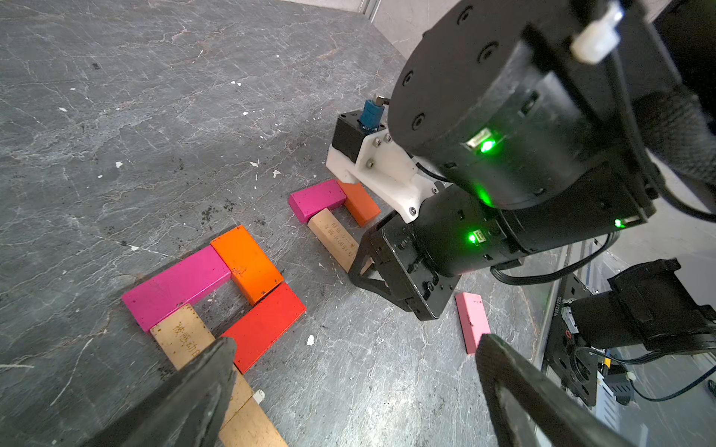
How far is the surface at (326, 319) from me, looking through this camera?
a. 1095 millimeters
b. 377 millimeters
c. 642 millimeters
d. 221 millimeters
d
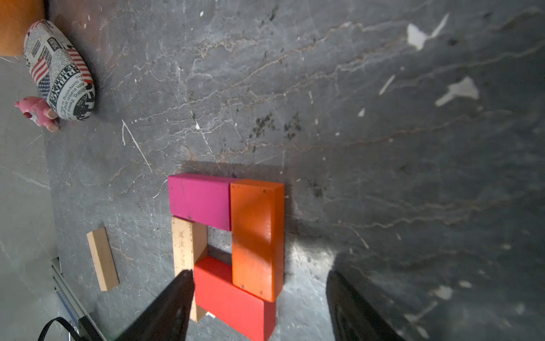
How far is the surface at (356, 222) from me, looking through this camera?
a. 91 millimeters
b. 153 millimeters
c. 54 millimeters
a
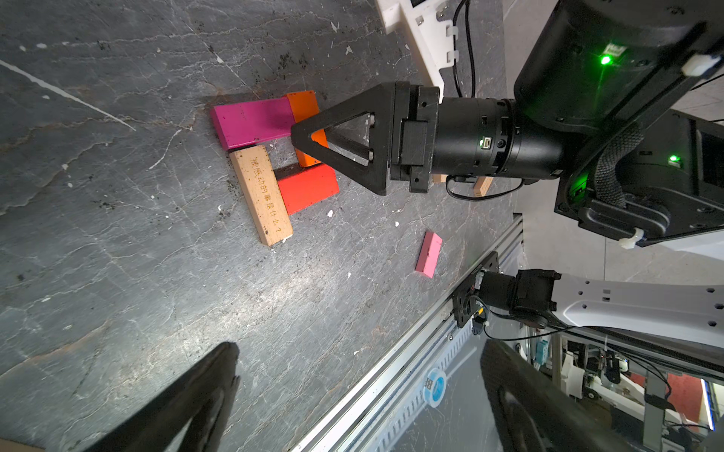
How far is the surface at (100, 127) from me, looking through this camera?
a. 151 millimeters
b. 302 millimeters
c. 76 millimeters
a
